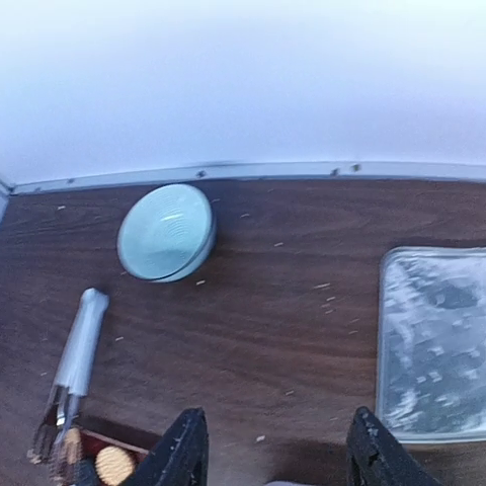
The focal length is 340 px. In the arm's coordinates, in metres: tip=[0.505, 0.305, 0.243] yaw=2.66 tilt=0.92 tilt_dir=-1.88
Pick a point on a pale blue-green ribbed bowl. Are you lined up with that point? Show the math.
Pale blue-green ribbed bowl: at (167, 233)
Spot straight below the gripper: (333, 411)
Error right in the image: about -0.171 m
Error up in the image: about 0.195 m
Image right, in the arm's axes = (cos(yaw), sin(yaw)) = (cos(2.66), sin(2.66)) = (-0.886, 0.463)
Image up, in the arm's axes = (-sin(yaw), cos(yaw)) = (-0.463, -0.886)
Move = error right * image right + error up * image up = -0.171 * (-0.886, 0.463) + 0.195 * (-0.463, -0.886) = (0.061, -0.252) m
Goal = tip + move = (0.505, 0.305) + (0.061, -0.252) = (0.566, 0.053) m
Distance to move = sqrt(0.061^2 + (-0.252)^2) = 0.259 m
Lined up (within 0.02 m)? 0.259 >= 0.02, so no
